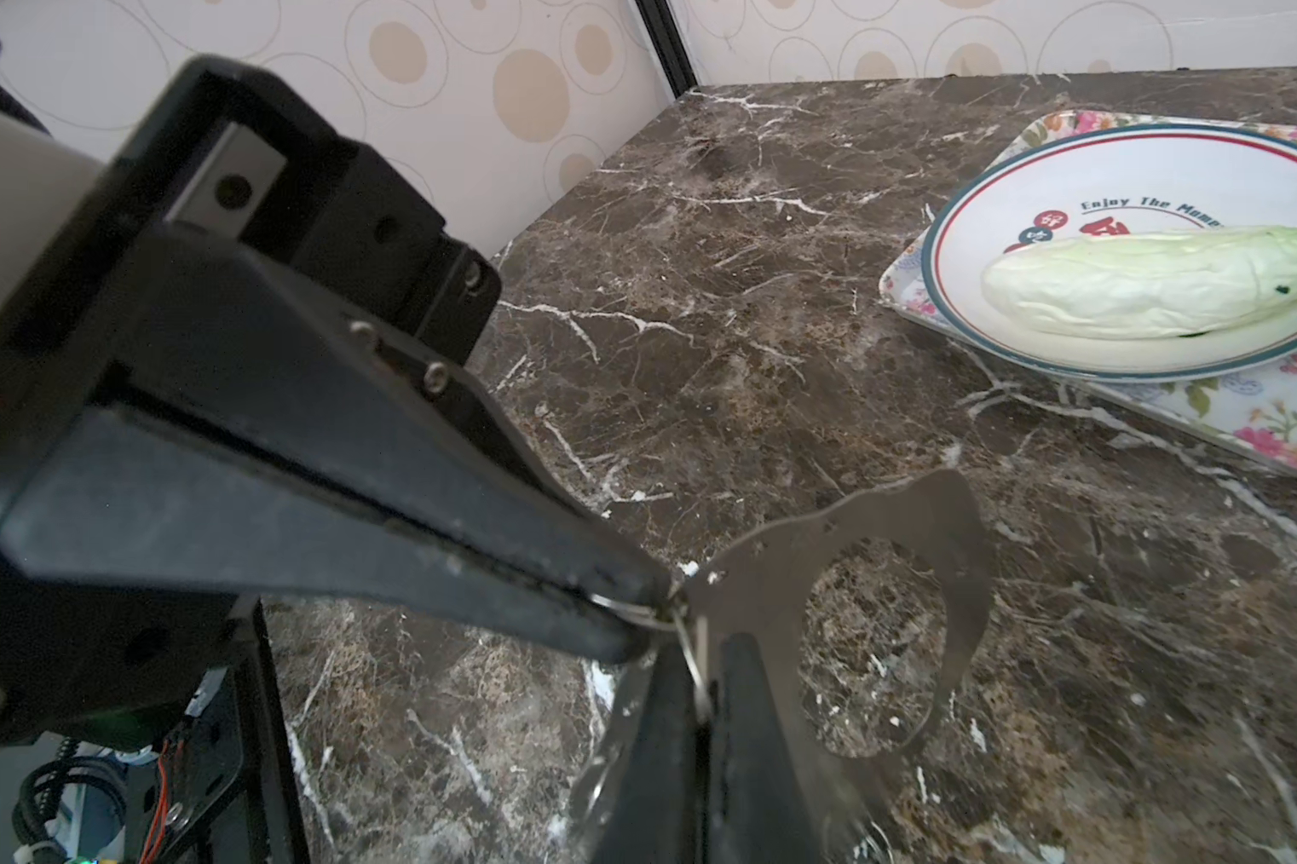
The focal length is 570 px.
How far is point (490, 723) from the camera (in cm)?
29.5
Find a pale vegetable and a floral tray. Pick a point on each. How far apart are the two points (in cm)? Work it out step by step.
Pale vegetable: pixel (1161, 283), depth ≈ 25.4 cm
Floral tray: pixel (1252, 411), depth ≈ 24.9 cm
Offset in the image plane ≈ 6.3 cm
Depth offset = 25.4 − 24.9 = 0.5 cm
Total distance = √(offset in the image plane² + depth offset²) = √(6.3² + 0.5²) = 6.3 cm
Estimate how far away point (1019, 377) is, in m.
0.308
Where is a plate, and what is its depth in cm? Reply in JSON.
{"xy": [1144, 176], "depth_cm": 34.8}
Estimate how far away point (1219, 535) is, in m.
0.227
